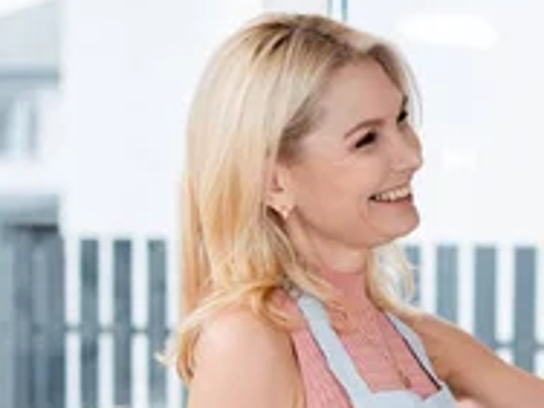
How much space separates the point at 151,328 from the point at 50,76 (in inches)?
18.6

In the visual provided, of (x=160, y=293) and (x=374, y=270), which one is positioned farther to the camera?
(x=160, y=293)

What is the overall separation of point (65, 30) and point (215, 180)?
1.40 meters

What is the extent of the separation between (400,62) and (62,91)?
135 centimetres

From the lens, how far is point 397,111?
1869 millimetres

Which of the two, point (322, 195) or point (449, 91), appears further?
point (449, 91)

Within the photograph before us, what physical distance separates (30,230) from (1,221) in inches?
2.4

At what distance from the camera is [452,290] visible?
9.38 ft

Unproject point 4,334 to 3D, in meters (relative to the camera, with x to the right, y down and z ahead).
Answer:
(-0.47, 0.23, 3.24)

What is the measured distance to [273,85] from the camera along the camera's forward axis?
181cm

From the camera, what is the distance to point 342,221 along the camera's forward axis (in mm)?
1842

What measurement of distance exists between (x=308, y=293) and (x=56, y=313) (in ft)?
4.60

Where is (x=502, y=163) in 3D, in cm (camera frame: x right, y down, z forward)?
(36, -6, 279)

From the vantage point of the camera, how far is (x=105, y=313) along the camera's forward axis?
3158mm

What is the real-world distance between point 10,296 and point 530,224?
989 millimetres

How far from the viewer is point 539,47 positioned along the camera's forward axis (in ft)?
9.05

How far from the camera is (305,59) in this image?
1823 mm

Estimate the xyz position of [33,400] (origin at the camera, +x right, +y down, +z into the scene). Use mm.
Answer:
(-417, 347, 3217)

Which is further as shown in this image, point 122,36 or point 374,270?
point 122,36

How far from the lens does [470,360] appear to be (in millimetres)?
2087

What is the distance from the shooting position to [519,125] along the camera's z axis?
2.77m
